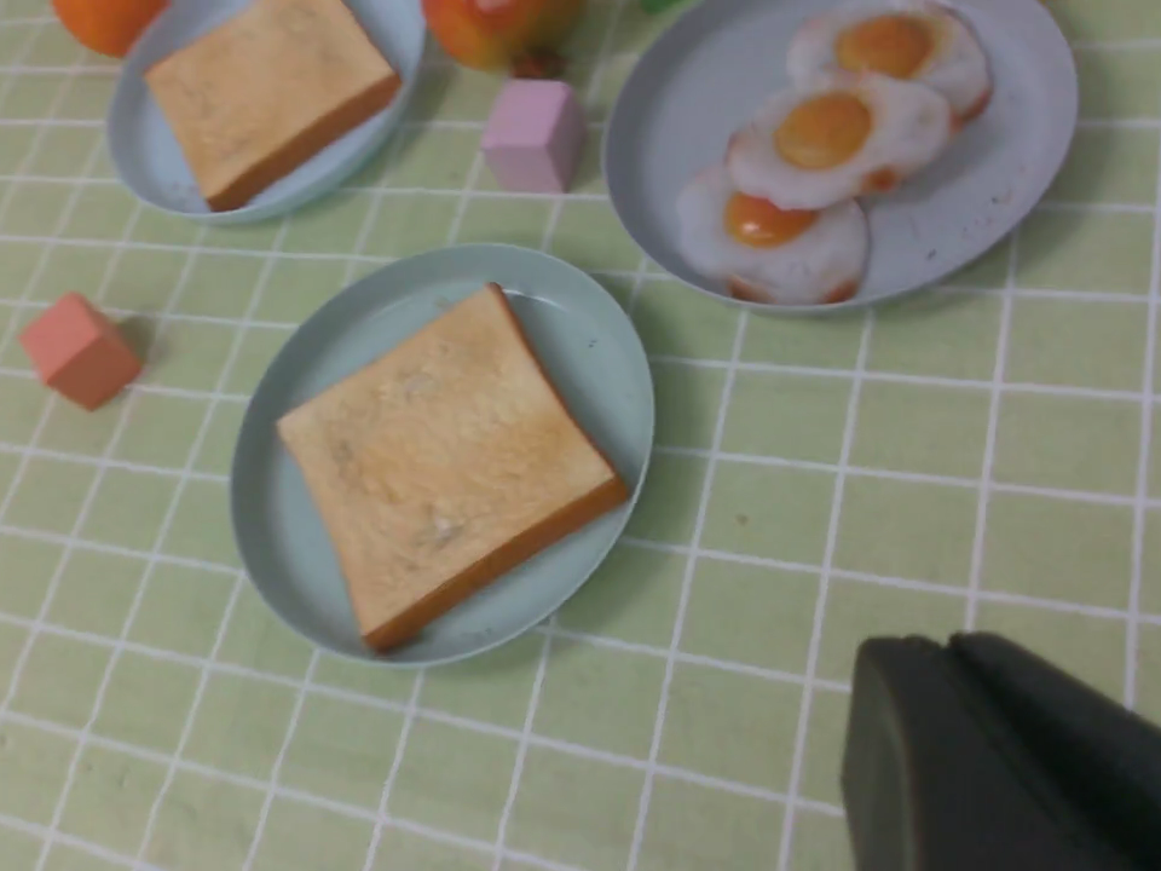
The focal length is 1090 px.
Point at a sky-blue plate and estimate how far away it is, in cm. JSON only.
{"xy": [577, 324], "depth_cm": 46.6}
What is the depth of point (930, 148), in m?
0.428
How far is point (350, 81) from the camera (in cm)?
55.3
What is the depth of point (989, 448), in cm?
39.1
